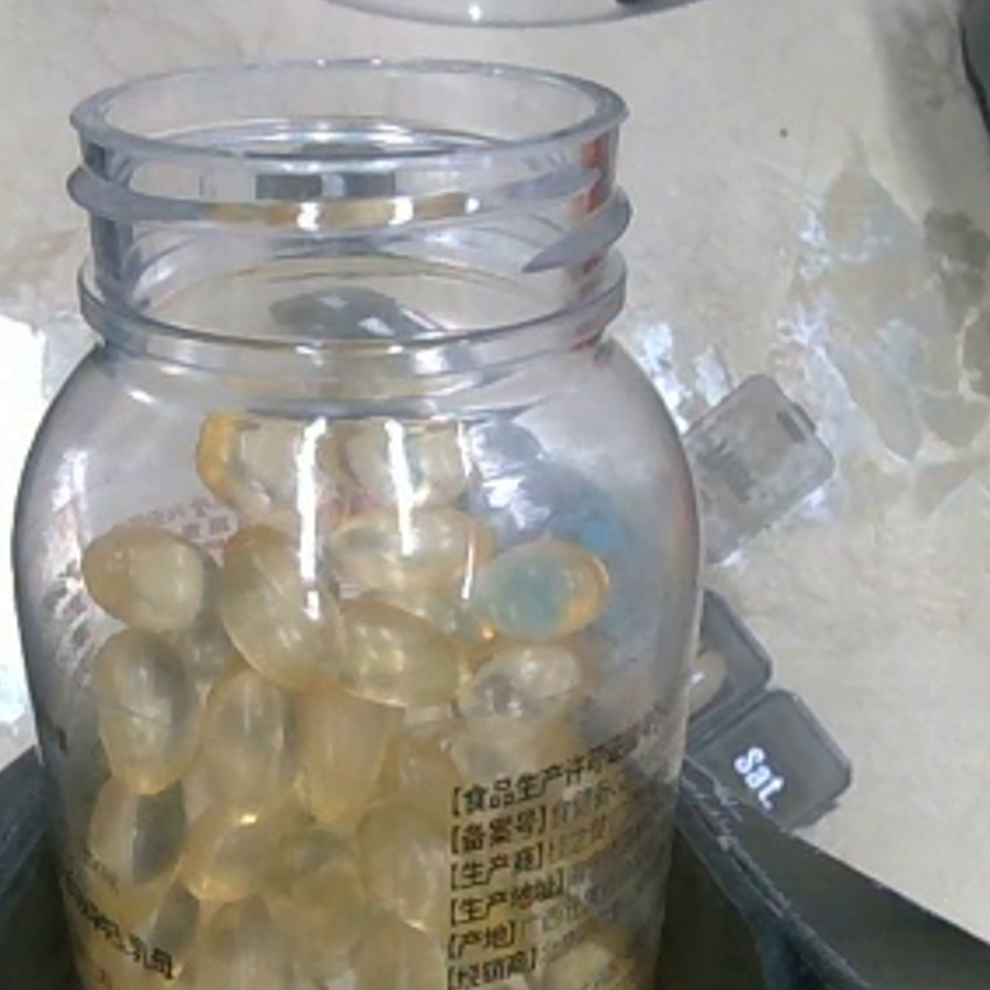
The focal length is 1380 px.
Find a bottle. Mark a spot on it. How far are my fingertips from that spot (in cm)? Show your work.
Where the fingertips would meet: at (371, 750), depth ≈ 14.9 cm
Bottle: at (362, 529), depth ≈ 8.3 cm
Ahead = object depth - fingertip depth = 8.3 - 14.9 = -6.6 cm
Right of the fingertips ≈ 0.0 cm
Down from the fingertips ≈ -2.1 cm
Distance = √(ahead² + right² + down²) = √((-6.6)² + 0.0² + (-2.1)²) = 6.9 cm
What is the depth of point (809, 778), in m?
0.301
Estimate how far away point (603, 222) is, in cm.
8.4
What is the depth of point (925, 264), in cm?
36.4
